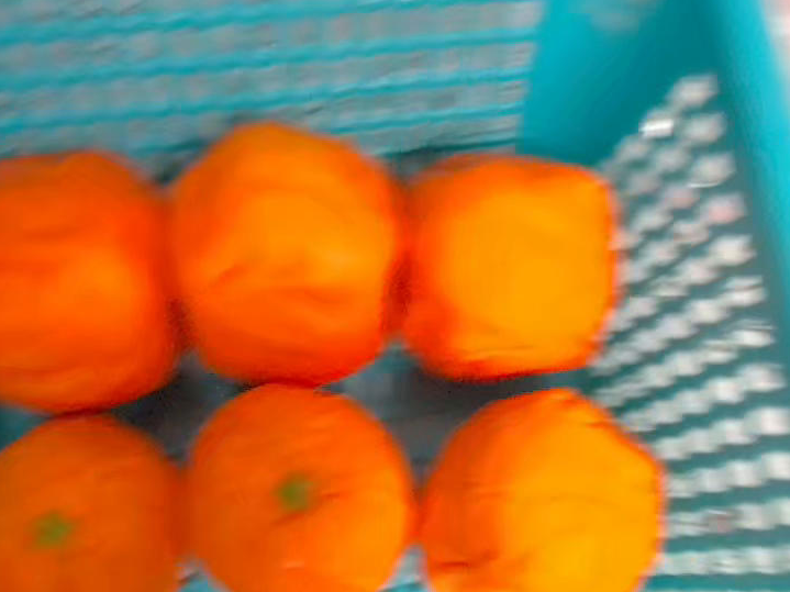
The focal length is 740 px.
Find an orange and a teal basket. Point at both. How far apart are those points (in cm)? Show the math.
Orange: at (302, 489), depth ≈ 19.8 cm
Teal basket: at (419, 3), depth ≈ 19.6 cm
Difference across the image ≈ 12.4 cm
Depth difference = 19.8 - 19.6 = 0.2 cm
Straight-line distance = √(difference across the image² + depth difference²) = √(12.4² + 0.2²) = 12.4 cm
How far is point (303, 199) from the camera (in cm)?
19.4
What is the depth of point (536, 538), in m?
0.192
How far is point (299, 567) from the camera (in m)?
0.195
